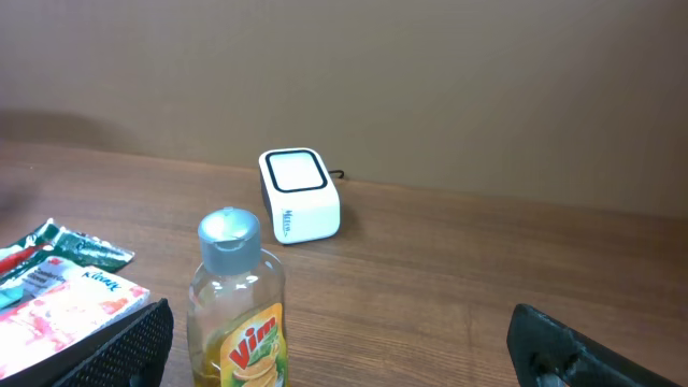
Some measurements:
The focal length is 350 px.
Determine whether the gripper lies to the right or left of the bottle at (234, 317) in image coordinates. right
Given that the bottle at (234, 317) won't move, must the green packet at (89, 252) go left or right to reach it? right
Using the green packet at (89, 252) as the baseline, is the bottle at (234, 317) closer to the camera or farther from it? closer
